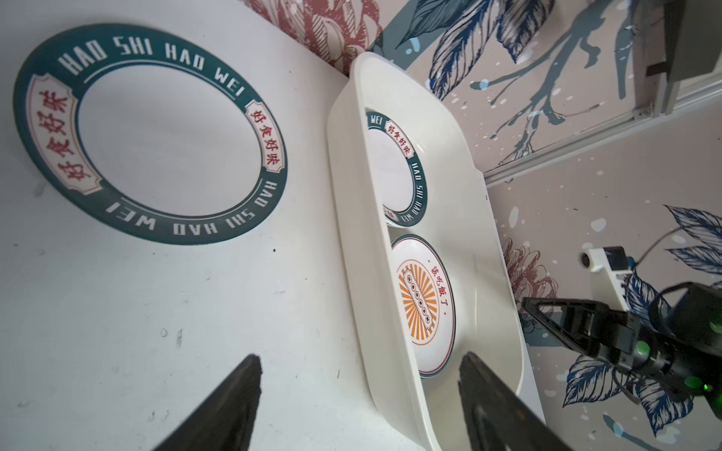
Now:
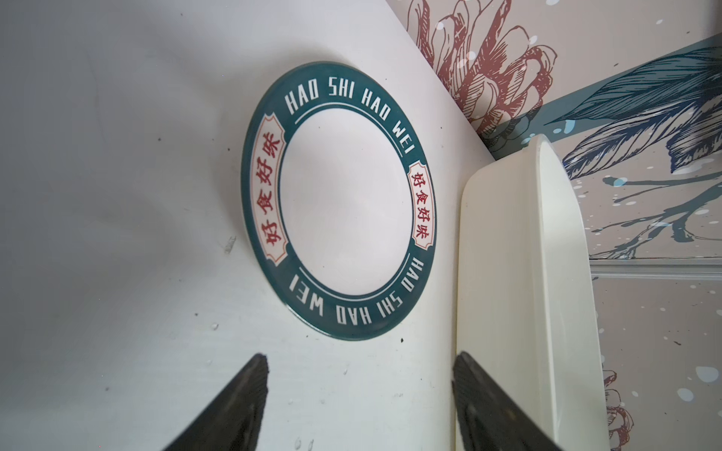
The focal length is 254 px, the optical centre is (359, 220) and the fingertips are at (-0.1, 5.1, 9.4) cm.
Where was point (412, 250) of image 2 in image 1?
[264, 175]
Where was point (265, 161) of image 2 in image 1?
[50, 115]
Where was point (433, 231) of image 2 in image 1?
[283, 156]
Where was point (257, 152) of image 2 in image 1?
[34, 107]
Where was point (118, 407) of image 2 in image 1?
out of view
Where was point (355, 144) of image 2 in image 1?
[173, 95]
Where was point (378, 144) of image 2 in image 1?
[201, 92]
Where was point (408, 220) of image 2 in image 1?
[256, 153]
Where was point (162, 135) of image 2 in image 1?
out of view
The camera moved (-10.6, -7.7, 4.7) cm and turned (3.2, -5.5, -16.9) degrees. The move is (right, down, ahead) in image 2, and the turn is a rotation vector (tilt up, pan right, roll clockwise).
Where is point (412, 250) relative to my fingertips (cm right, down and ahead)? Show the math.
In image 1: (264, 175)
Lens distortion: small
With the camera's turn undone = (264, 175) rotated by (-3.2, 5.5, 16.9) degrees = (306, 169)
Disparity in x = 306 - 412 = -106 px
Pixels from centre = 306 - 359 = -53 px
Depth = (focal length * move right - pixels from centre * move ahead) / disparity = (254 * (-10.6) - (-53) * 4.7) / (-106) = (-2692.4 - (-249.1)) / (-106) = -2443.3 / (-106) = 23.1 cm
Right of the camera ≈ 4.8 cm
Down from the camera ≈ 2.5 cm
From the fingertips = (right, down, depth) - fingertips = (4.8, 2.5, 23.1) - (-0.1, 5.1, 9.4) = (4.9, -2.6, 13.7) cm
Would the fingertips close on that exact spot? no
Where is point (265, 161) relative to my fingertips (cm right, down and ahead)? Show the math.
In image 1: (50, 115)
Lens distortion: small
With the camera's turn undone = (50, 115) rotated by (-3.2, 5.5, 16.9) degrees = (146, 69)
Disparity in x = 146 - 265 = -119 px
Pixels from centre = 146 - 359 = -213 px
Depth = (focal length * move right - pixels from centre * move ahead) / disparity = (254 * (-10.6) - (-213) * 4.7) / (-119) = (-2692.4 - (-1001.1)) / (-119) = -1691.3 / (-119) = 14.2 cm
Right of the camera ≈ -5.3 cm
Down from the camera ≈ -3.0 cm
From the fingertips = (right, down, depth) - fingertips = (-5.3, -3.0, 14.2) - (-0.1, 5.1, 9.4) = (-5.2, -8.1, 4.8) cm
Would the fingertips close on that exact spot? no
